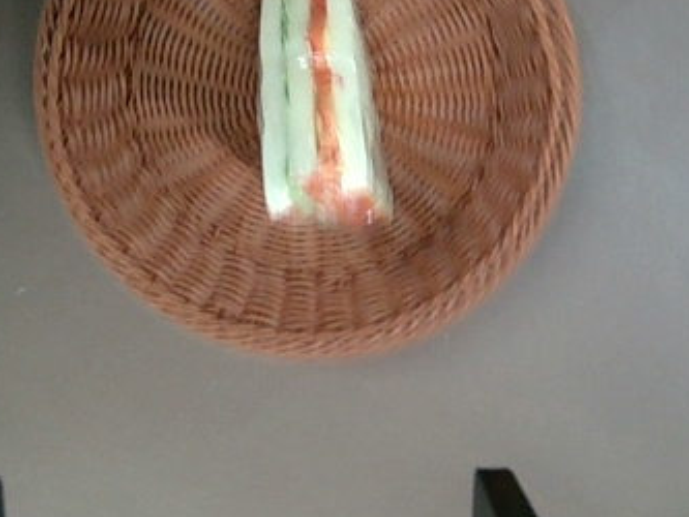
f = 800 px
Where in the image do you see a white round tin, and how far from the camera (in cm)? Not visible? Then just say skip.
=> skip
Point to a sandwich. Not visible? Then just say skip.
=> (321, 92)
